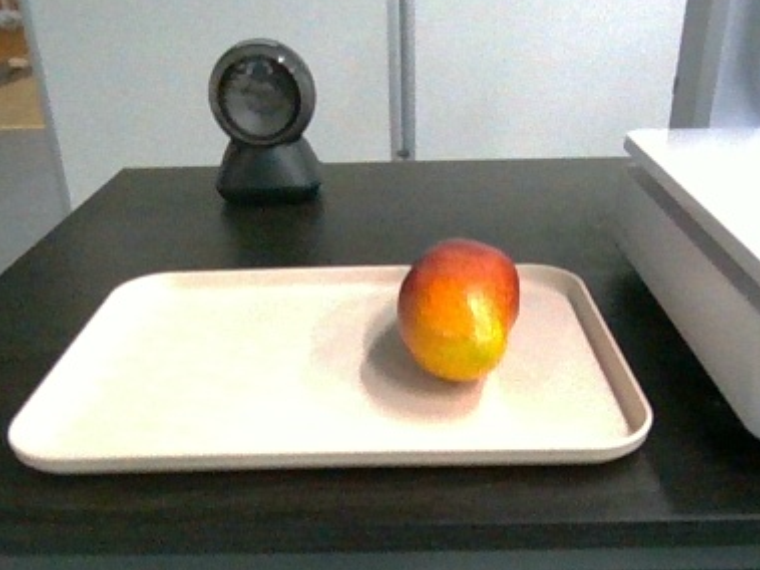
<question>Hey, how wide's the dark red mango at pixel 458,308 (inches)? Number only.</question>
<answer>2.4</answer>
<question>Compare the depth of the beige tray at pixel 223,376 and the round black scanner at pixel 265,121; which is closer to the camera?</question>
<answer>beige tray</answer>
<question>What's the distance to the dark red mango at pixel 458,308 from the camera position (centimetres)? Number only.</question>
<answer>39.6</answer>
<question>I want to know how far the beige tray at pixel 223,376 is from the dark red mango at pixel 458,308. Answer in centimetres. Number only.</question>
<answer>13.7</answer>
